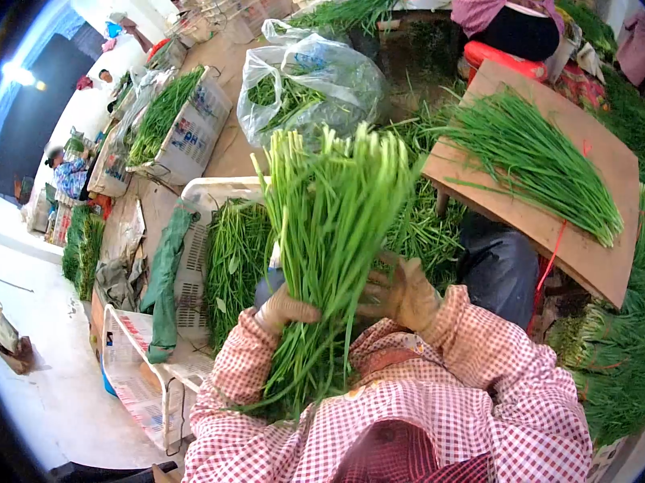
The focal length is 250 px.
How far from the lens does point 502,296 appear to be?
32.4 cm

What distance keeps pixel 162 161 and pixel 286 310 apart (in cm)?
113.6

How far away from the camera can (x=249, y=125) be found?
2.424ft

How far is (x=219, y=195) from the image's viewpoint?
837 millimetres

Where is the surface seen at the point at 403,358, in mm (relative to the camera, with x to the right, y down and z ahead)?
(125, 185, 343)

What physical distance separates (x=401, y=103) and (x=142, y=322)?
1646mm

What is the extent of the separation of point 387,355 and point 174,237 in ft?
2.447

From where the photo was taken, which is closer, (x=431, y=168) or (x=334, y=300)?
(x=334, y=300)

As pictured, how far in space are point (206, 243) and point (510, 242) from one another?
96.4 centimetres

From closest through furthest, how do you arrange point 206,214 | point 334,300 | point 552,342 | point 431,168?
point 334,300 → point 431,168 → point 552,342 → point 206,214

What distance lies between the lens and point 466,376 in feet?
0.904

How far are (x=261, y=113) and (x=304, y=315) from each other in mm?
684

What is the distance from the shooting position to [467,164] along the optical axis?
42.2cm

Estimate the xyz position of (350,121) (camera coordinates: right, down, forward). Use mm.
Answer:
(83, -382, 718)

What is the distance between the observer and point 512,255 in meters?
0.331

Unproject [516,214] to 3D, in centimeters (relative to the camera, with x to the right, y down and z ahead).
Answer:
(37.4, -5.1, 37.1)

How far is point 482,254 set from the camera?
1.269 ft

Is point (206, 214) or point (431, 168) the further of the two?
point (206, 214)

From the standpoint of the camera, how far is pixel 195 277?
0.877 meters

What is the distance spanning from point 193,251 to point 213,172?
2.112 ft

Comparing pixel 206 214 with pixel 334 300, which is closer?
pixel 334 300

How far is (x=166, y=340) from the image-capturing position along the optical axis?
696 millimetres

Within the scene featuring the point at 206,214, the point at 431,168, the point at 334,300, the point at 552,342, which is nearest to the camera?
the point at 334,300
